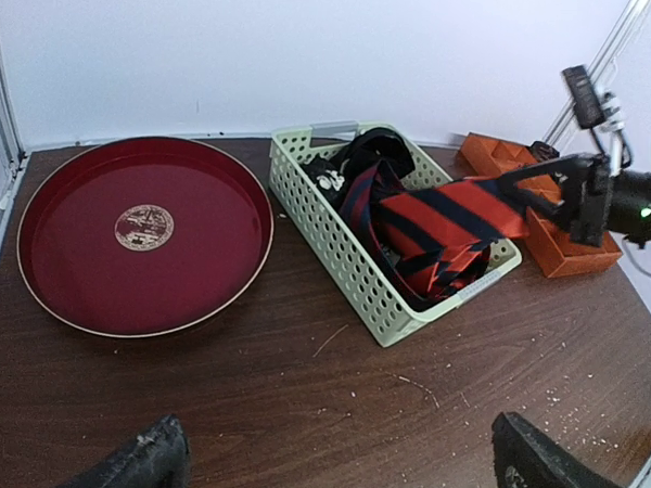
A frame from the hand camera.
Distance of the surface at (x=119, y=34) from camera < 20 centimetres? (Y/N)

N

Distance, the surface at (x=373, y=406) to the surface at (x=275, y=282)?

16.7 centimetres

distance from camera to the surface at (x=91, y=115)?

45.6 centimetres

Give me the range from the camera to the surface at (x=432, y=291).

37.5 centimetres

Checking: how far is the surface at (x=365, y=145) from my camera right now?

47.6 centimetres

